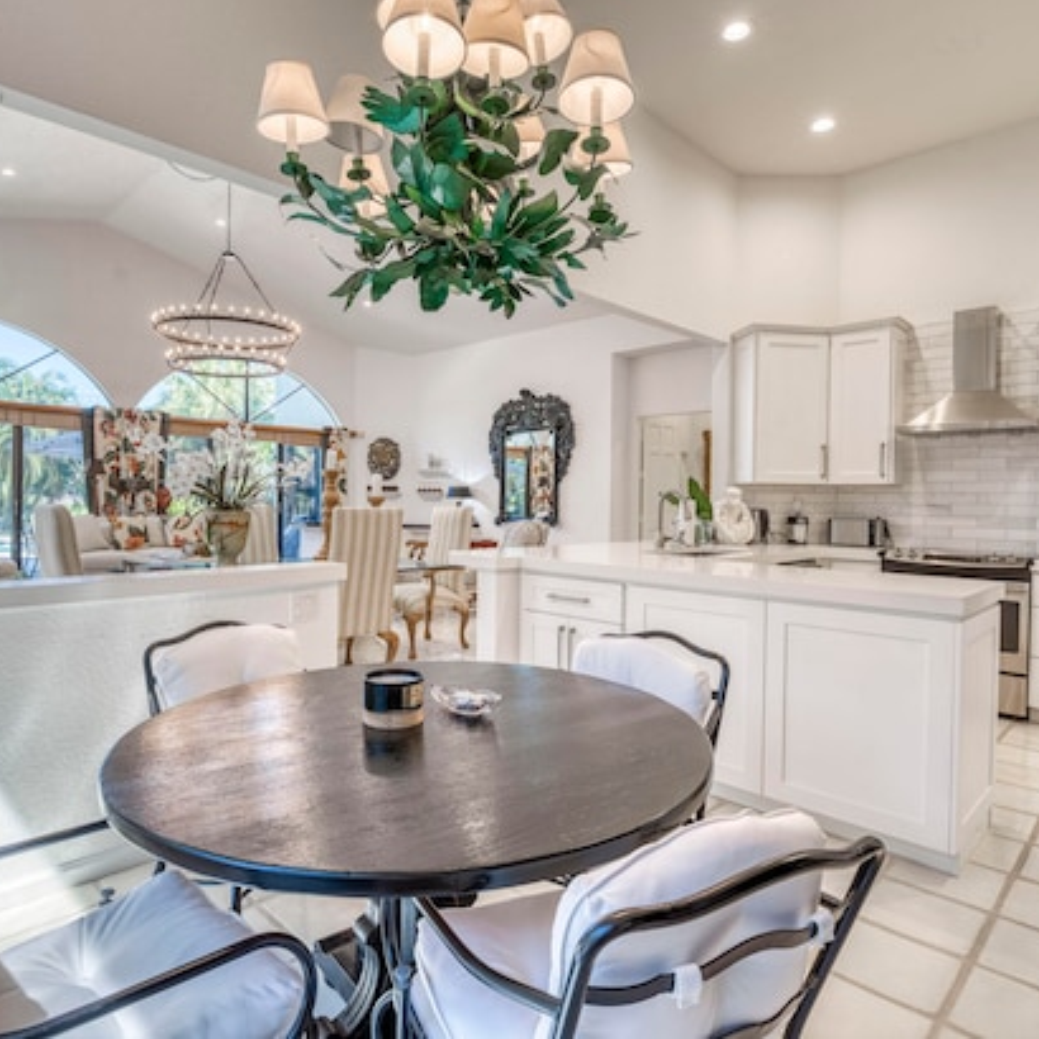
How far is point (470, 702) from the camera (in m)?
1.561
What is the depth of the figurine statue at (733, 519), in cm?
397.3
